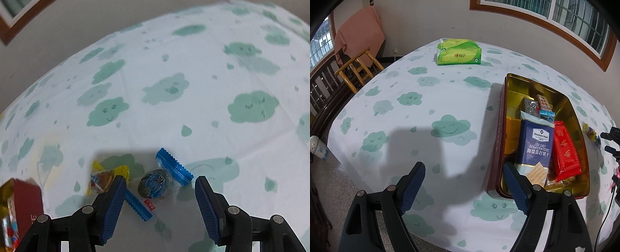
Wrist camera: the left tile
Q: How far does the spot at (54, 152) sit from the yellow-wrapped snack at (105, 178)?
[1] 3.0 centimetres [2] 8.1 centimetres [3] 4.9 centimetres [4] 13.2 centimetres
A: [4] 13.2 centimetres
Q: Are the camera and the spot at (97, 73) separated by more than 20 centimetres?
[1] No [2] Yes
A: [2] Yes
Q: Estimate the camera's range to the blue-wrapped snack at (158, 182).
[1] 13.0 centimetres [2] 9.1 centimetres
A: [1] 13.0 centimetres
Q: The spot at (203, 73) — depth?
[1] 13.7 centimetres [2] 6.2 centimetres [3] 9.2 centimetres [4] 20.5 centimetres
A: [4] 20.5 centimetres
